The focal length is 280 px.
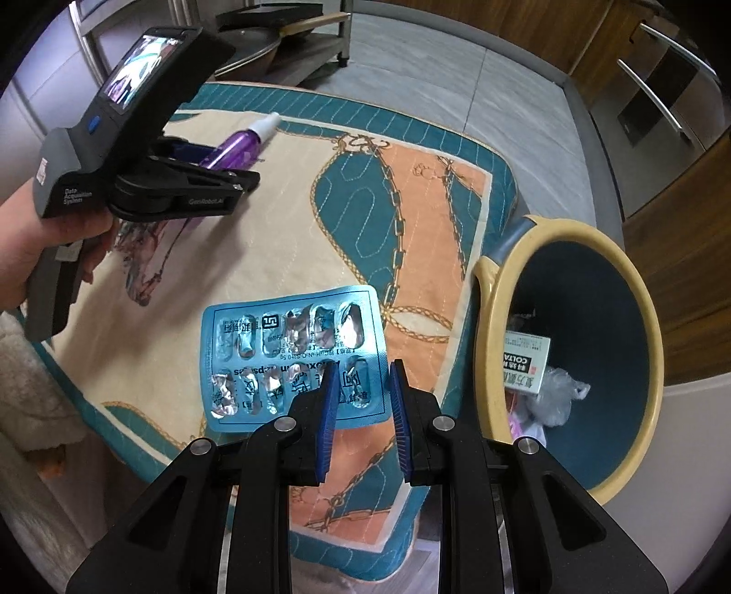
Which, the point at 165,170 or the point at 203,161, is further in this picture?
the point at 203,161

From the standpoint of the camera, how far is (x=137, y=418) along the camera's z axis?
146mm

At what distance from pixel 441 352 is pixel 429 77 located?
90.9 cm

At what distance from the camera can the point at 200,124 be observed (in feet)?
0.78

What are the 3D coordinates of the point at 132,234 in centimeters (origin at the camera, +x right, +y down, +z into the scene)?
(-22.1, -6.4, 19.1)

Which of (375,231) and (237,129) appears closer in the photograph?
(375,231)

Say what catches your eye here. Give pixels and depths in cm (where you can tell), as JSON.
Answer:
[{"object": "crumpled plastic bag", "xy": [555, 398], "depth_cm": 27.4}, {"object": "yellow-rimmed bin", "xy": [640, 283]}, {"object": "blue used blister pack", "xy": [293, 347], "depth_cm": 12.6}, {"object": "small box", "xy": [526, 361], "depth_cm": 27.9}, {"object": "oven", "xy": [663, 92]}]

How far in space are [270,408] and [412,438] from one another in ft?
0.24

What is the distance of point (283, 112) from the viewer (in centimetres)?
24.5

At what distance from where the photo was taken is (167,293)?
0.18m

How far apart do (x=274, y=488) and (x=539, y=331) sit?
14.75 inches

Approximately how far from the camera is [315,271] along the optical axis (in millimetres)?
196

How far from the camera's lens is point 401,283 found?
0.644 feet

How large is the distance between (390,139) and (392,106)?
0.50 meters

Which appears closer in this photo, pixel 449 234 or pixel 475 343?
pixel 475 343

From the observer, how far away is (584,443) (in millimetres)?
216

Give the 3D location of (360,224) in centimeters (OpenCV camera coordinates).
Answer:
(-0.4, -5.9, 21.0)

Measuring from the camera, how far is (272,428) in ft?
0.24
